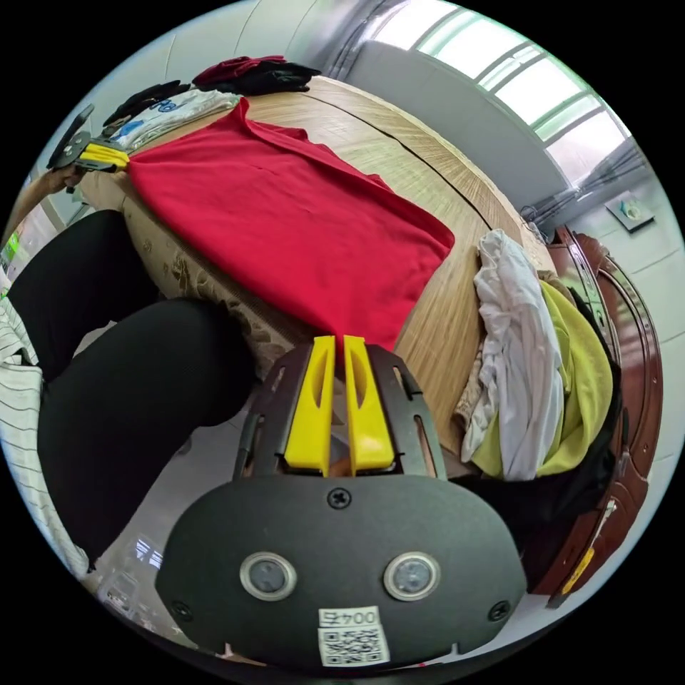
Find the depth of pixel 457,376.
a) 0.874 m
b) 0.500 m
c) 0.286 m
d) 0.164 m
c
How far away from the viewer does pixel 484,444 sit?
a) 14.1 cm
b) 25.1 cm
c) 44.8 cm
b
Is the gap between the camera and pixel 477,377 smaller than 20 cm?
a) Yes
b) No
b
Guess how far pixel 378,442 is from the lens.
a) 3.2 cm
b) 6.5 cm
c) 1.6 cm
b
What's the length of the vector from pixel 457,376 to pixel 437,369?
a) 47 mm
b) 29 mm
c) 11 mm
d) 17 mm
a
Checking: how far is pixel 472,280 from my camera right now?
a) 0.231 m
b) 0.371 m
b
